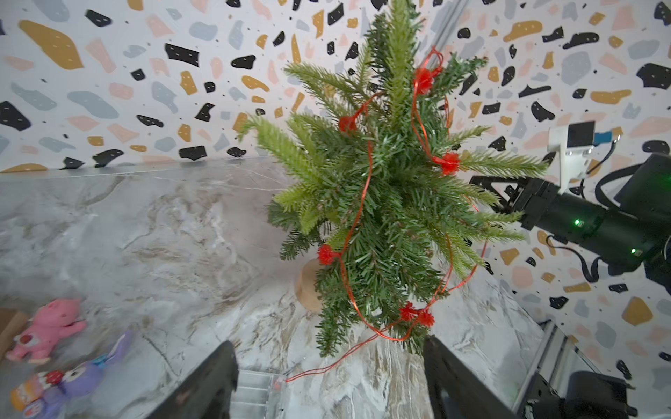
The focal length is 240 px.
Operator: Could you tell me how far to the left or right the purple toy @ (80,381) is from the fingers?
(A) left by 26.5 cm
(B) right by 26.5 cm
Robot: A
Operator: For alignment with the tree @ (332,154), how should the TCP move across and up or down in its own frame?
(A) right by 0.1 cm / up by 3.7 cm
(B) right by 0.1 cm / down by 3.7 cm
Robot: A
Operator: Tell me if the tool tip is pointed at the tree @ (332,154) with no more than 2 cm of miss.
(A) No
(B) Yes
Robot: A
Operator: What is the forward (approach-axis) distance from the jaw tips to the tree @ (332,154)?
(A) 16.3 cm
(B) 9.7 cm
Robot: A
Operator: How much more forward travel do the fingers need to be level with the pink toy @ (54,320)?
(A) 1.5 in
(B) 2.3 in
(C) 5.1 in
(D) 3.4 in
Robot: C
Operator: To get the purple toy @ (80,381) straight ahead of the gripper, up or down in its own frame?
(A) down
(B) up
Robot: A
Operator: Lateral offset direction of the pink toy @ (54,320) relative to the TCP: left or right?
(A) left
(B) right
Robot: A
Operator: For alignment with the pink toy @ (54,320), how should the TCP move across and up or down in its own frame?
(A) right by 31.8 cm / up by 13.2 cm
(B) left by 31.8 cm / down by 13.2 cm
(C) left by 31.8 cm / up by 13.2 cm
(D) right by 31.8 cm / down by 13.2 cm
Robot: B
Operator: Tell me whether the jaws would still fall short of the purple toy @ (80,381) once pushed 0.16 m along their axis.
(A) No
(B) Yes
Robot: A
